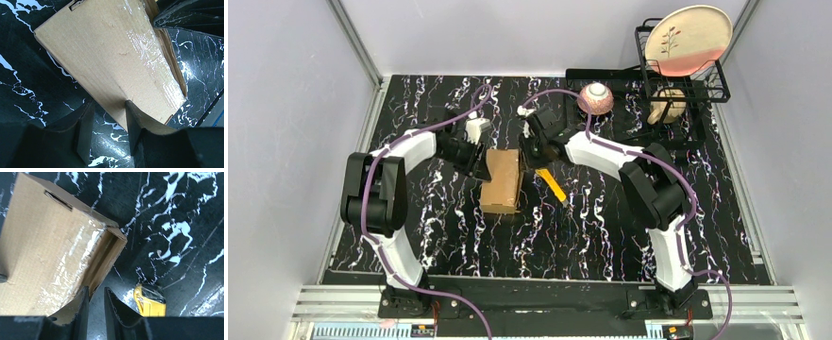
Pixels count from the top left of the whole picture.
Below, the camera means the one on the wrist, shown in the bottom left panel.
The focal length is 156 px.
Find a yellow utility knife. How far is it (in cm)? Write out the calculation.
Position in the image: (150, 299)
Opposite edges: (134, 300), (165, 300)
Size in pixels = 165 - 134 = 31 px
True size ≈ 3.1 cm
Depth = focal length · true size / size in pixels = 156 · 3.1 / 31 = 15.6 cm
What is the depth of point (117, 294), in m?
0.18
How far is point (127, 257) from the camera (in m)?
0.17
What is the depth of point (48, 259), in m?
0.14
